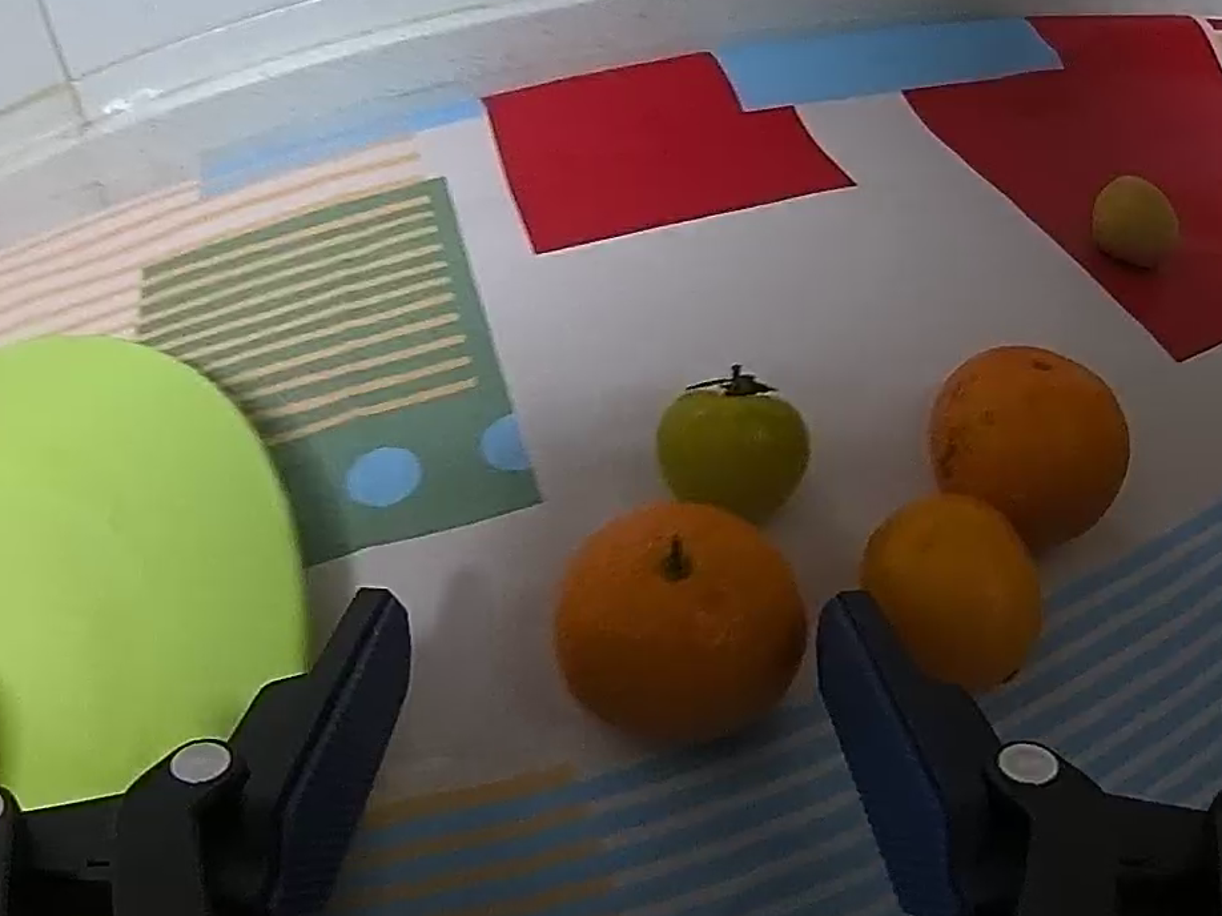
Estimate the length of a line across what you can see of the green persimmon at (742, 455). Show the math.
Physical size ~ 3.0 cm
Opposite edges: (667, 406), (796, 490)
Apparent size = sqrt((796 - 667)**2 + (490 - 406)**2) = 154 px
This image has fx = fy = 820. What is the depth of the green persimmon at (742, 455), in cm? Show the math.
Distance = focal length * physical size / apparent size = 820 * 3.0 / 154 = 16.0 cm
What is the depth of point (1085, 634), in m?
0.14
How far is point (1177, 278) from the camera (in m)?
0.21
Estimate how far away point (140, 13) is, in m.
0.23
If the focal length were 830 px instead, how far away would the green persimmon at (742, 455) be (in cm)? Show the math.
Distance = focal length * physical size / apparent size = 830 * 3.0 / 154 = 16.2 cm
